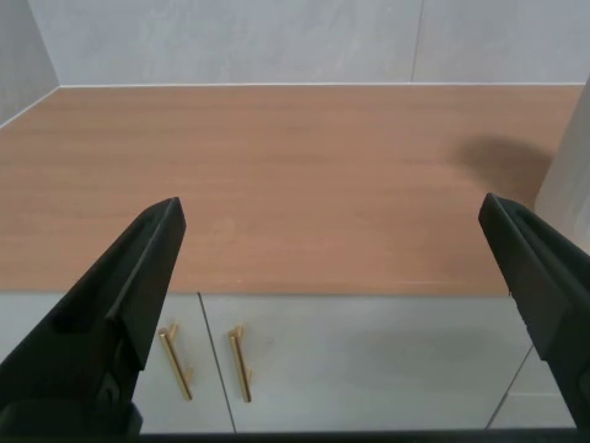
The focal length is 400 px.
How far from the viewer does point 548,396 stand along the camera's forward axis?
0.569 metres

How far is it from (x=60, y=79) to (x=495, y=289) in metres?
0.955

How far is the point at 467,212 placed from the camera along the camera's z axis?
49.3 cm

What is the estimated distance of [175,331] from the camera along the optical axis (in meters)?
0.468

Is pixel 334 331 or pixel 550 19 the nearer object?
pixel 334 331

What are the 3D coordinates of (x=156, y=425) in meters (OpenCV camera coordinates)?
(-0.228, 0.336, 0.657)

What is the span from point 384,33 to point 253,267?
622 millimetres

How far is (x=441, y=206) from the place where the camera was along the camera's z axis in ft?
1.657

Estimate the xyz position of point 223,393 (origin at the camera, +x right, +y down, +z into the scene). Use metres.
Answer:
(-0.104, 0.249, 0.578)

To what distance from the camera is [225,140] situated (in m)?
0.667

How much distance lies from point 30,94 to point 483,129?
2.848ft

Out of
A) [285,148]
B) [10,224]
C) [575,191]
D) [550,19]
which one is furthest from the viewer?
[550,19]

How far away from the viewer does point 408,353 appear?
19.42 inches

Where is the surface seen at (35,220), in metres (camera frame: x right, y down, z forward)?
(-0.327, -0.001, 0.508)

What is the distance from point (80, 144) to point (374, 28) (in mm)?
594

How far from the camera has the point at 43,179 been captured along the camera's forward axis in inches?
23.05

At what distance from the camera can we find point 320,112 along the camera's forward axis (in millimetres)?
754

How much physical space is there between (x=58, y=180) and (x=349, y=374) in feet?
1.617

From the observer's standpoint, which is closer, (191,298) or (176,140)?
(191,298)

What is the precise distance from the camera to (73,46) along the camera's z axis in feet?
2.790

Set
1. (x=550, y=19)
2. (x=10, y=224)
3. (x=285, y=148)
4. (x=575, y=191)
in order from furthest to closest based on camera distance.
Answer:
1. (x=550, y=19)
2. (x=285, y=148)
3. (x=10, y=224)
4. (x=575, y=191)

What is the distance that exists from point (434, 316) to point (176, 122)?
54.9cm
